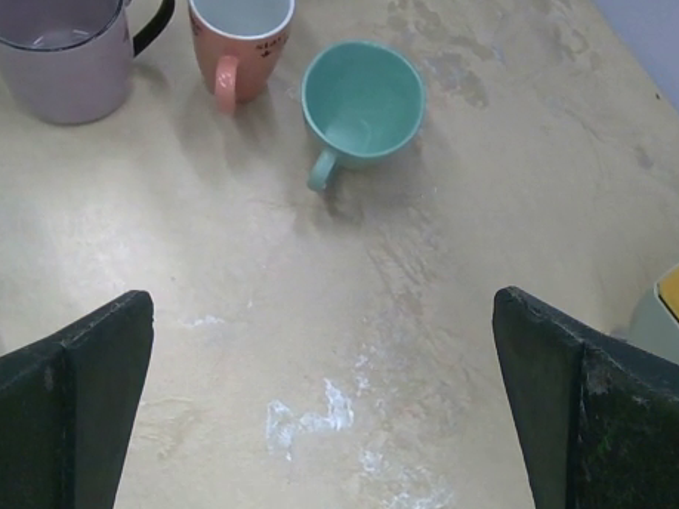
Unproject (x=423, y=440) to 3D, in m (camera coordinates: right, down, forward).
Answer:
(0.055, 0.121, 0.383)

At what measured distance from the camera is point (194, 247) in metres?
0.393

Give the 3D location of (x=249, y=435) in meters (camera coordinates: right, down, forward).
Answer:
(-0.056, 0.112, 0.359)

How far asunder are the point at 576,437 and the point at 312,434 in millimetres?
284

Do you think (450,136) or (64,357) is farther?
(450,136)

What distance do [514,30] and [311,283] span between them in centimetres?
31.7

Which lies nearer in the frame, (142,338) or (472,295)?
(142,338)

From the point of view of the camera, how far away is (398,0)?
513mm

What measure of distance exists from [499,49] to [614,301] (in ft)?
0.788

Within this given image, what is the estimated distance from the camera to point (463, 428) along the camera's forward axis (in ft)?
1.285

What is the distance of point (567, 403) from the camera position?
107 millimetres

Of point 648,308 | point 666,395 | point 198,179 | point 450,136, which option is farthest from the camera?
point 450,136

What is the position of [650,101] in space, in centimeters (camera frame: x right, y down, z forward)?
(28.9, -14.2, 53.9)

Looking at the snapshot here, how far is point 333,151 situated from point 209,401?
0.581 ft

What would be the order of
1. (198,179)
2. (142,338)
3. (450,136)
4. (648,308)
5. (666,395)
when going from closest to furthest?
1. (666,395)
2. (142,338)
3. (648,308)
4. (198,179)
5. (450,136)

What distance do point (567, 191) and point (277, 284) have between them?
0.835ft

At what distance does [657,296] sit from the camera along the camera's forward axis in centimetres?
35.0

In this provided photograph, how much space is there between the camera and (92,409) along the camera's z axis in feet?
0.364

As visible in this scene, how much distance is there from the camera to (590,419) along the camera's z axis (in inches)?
3.83

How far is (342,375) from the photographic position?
0.386 metres

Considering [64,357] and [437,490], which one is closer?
[64,357]

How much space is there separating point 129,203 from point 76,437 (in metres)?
0.314

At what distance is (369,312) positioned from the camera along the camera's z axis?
40.5cm
